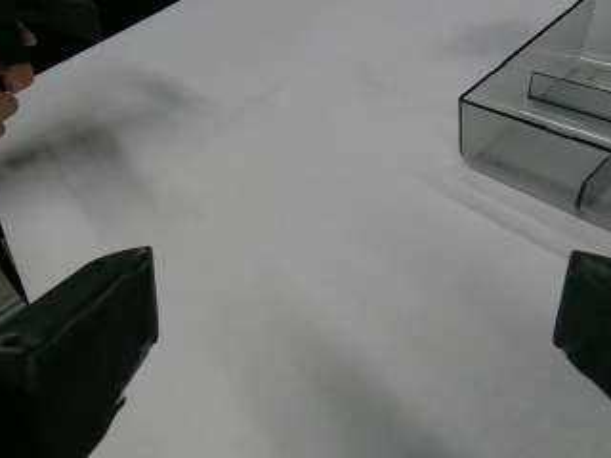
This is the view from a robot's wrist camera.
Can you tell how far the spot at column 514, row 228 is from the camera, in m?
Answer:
0.190 m.
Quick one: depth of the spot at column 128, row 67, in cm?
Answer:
44.1 cm.
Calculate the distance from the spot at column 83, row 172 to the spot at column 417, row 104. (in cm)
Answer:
25.6 cm.
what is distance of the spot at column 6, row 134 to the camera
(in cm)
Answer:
41.3 cm.
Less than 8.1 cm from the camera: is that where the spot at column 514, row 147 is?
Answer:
No.
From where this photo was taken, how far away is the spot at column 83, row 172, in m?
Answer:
0.326 m.
